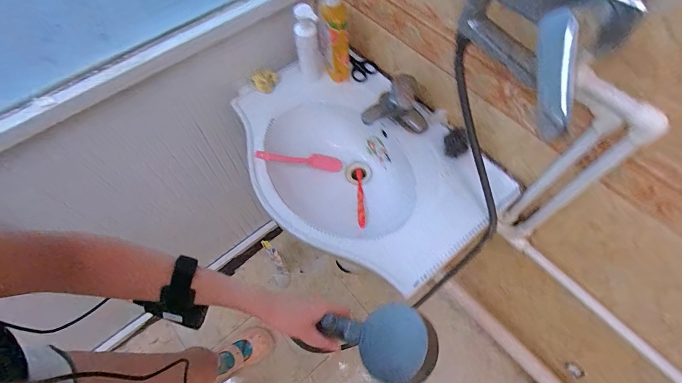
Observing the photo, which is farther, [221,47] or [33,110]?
[221,47]

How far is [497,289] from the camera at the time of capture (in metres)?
1.01

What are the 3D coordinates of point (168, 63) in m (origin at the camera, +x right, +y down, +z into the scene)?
(-0.339, -0.253, 0.665)

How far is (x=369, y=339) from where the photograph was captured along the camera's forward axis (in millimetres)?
389

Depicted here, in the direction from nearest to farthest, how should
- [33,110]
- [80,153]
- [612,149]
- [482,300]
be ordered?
[612,149]
[33,110]
[80,153]
[482,300]

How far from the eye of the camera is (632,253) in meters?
0.57

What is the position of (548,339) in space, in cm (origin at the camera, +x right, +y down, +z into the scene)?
(58.6, 41.8, 94.6)

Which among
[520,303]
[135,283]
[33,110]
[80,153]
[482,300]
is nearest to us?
[135,283]

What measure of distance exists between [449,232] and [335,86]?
45.5 centimetres

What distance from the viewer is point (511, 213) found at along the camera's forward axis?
72.0 centimetres

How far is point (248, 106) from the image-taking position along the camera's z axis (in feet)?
2.70

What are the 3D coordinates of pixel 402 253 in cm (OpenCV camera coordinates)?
(11.7, 11.8, 64.5)

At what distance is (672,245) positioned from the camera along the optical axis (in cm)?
51.4

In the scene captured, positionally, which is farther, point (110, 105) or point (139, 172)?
point (139, 172)

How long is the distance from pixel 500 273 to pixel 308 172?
24.10 inches

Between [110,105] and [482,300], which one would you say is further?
[482,300]

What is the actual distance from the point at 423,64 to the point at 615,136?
1.306ft

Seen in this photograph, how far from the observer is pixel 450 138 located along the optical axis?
2.325ft

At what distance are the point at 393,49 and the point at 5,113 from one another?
0.74m

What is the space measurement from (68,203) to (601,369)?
129.9 cm

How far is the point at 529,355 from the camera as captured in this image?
1.06 m

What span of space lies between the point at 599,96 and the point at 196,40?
2.280 feet

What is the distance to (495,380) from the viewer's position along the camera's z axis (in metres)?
1.15
